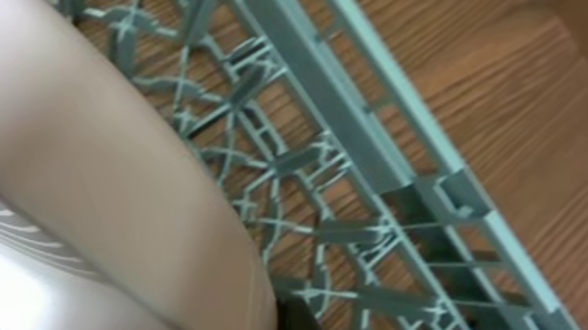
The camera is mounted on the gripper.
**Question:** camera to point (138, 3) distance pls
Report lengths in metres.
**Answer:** 0.313 metres

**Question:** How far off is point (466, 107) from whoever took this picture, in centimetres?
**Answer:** 41.5 centimetres

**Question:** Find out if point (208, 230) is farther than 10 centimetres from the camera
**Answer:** No

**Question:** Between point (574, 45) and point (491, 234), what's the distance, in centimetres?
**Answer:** 28.2 centimetres

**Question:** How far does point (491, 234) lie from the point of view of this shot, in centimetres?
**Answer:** 28.4 centimetres

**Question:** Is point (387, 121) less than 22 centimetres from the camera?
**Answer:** No

